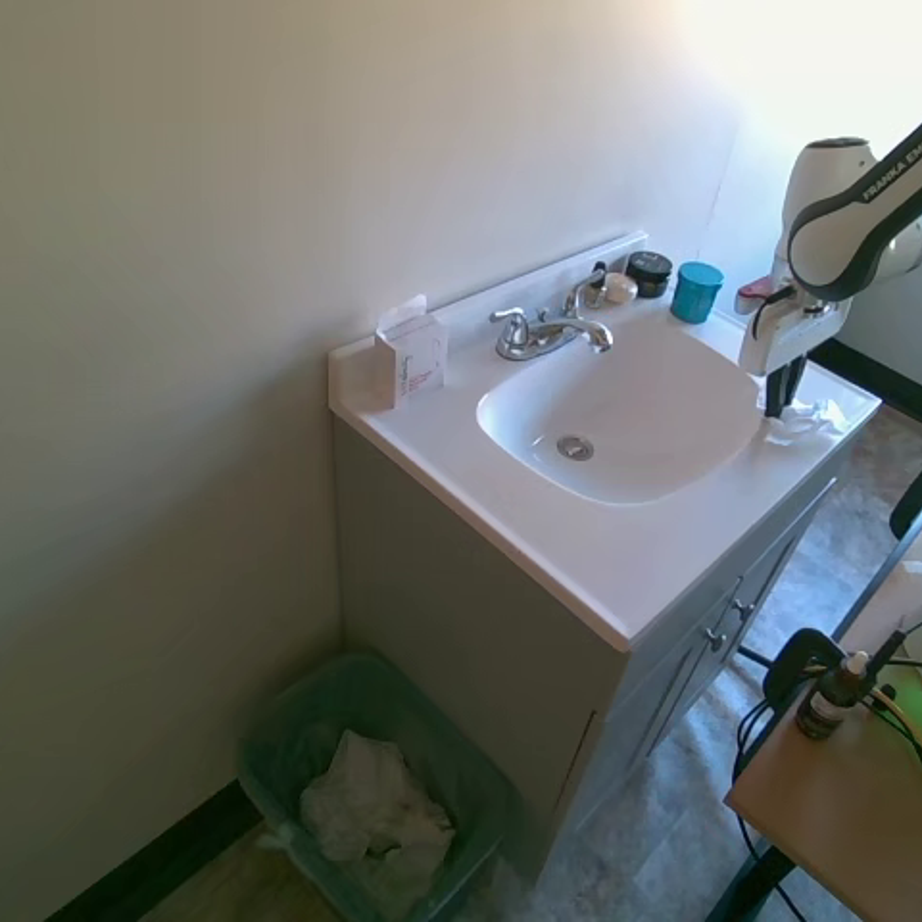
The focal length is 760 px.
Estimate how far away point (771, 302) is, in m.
0.861
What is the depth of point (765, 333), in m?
0.868
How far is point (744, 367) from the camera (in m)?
0.903
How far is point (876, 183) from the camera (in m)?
0.683
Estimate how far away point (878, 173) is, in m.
0.680
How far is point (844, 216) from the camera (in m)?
0.712
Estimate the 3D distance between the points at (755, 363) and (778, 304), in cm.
7.2
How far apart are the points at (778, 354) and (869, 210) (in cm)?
23.1
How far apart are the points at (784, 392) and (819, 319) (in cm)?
9.9
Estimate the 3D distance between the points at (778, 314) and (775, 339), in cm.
2.8
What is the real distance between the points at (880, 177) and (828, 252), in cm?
7.7
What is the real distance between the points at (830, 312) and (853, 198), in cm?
27.2
